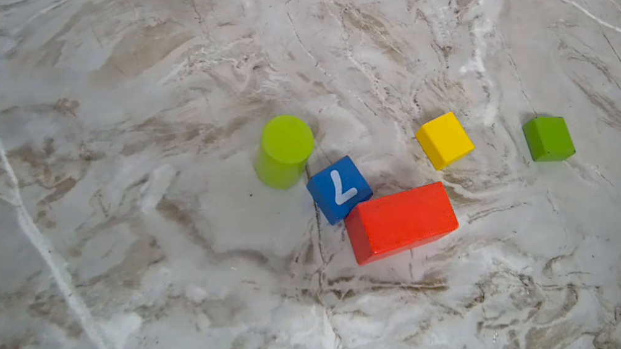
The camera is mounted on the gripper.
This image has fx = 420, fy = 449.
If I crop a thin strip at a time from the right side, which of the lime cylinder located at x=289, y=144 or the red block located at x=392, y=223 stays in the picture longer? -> the lime cylinder
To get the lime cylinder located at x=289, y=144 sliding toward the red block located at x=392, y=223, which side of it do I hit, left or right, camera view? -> left
